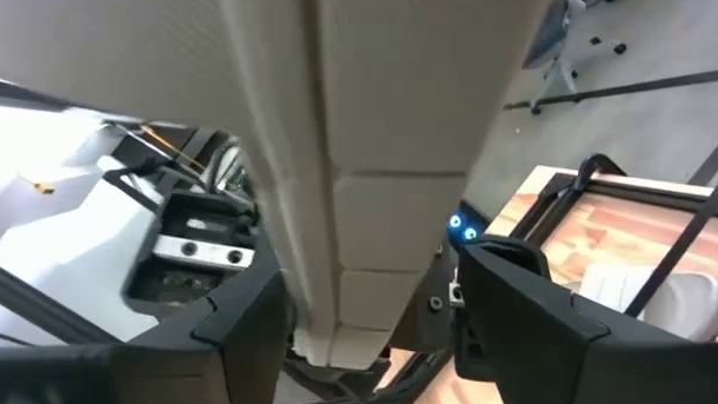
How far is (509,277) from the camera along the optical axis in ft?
0.277

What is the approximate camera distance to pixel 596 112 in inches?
93.40

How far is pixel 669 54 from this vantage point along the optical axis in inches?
83.90

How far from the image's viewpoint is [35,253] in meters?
3.235

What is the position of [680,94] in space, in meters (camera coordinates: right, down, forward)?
(1.581, -0.526, 1.897)

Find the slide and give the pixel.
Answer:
[376, 163]

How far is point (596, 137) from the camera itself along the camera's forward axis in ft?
7.332

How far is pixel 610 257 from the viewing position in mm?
573

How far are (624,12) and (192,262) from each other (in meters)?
3.614

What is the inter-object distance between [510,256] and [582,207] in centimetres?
58.8

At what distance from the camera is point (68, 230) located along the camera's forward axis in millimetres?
3294

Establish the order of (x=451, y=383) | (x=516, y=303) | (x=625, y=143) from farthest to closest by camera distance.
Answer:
(x=625, y=143) > (x=451, y=383) > (x=516, y=303)

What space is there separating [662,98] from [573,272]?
6.408ft

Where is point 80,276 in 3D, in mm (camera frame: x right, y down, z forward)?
(-2465, 657, 3314)

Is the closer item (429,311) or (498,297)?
(498,297)

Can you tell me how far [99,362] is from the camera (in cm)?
3.4

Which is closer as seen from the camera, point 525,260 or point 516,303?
point 516,303

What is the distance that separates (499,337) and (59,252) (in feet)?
13.718
